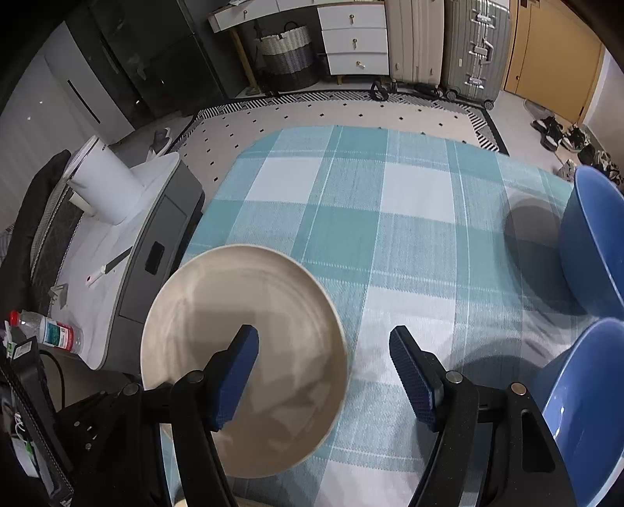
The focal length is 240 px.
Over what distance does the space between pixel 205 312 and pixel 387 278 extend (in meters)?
0.165

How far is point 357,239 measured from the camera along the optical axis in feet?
0.693

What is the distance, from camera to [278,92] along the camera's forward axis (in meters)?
1.204

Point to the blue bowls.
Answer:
(592,249)

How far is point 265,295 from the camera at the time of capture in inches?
7.71

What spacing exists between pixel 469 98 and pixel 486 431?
151.7 cm

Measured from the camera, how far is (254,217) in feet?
0.789

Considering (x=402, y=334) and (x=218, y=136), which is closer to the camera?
(x=402, y=334)

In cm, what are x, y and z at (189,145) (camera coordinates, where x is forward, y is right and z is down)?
(114.3, -80.4, -75.3)

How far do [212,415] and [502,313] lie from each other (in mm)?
216

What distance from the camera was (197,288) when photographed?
0.204 meters

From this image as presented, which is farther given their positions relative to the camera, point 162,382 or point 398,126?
point 398,126

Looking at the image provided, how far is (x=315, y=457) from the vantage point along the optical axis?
0.475 feet

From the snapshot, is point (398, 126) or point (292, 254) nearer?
point (292, 254)

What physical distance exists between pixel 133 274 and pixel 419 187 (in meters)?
0.547

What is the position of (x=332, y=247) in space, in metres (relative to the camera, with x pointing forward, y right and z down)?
(0.212, 0.009, -0.020)

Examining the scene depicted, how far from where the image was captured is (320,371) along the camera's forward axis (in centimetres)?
16.5

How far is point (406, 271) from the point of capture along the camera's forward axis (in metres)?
0.192
